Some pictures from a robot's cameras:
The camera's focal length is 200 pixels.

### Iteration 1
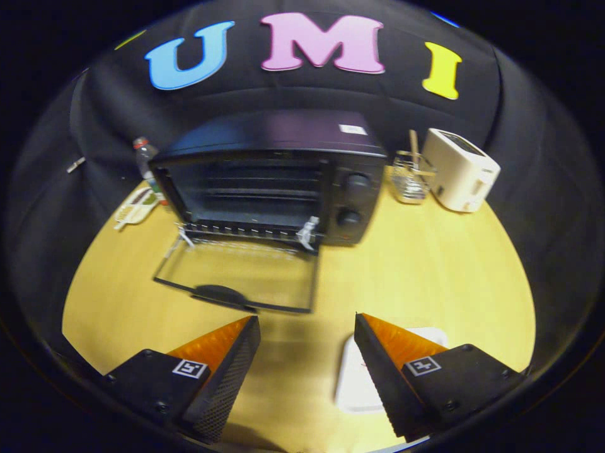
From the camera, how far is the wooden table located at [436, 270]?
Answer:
about 11.5 inches
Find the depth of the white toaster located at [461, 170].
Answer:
about 11.3 inches
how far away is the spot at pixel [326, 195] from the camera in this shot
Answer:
about 9.5 inches

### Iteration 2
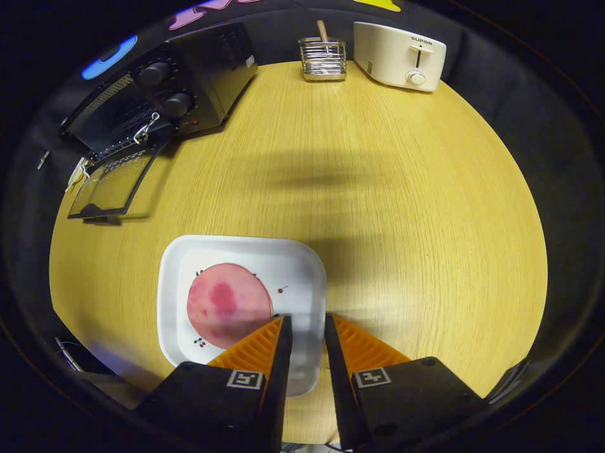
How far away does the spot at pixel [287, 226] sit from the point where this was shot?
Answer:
about 7.0 inches
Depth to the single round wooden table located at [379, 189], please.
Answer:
about 7.1 inches
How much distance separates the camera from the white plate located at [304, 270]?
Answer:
about 6.3 inches

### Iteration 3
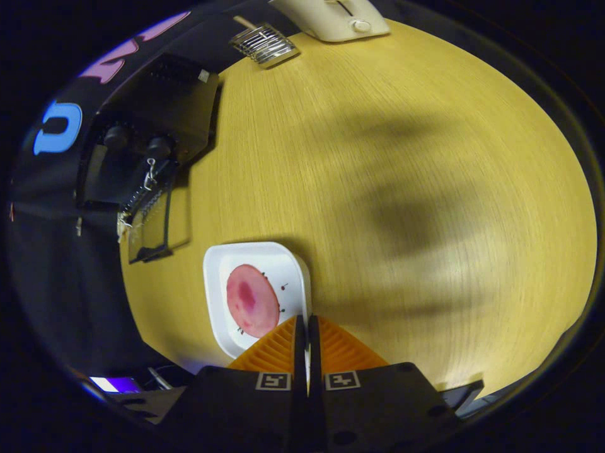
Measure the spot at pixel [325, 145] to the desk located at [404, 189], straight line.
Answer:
about 3.4 inches
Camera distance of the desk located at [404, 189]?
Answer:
about 5.7 inches
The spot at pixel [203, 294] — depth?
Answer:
about 9.7 inches
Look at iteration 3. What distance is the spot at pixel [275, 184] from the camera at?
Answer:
about 7.8 inches
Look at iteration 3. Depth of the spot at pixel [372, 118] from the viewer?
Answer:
about 6.2 inches
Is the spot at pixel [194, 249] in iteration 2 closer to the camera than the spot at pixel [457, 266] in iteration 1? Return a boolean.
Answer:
true
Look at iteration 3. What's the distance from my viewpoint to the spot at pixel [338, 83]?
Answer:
about 6.8 inches
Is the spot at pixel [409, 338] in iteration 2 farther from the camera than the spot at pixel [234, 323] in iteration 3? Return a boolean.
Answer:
false
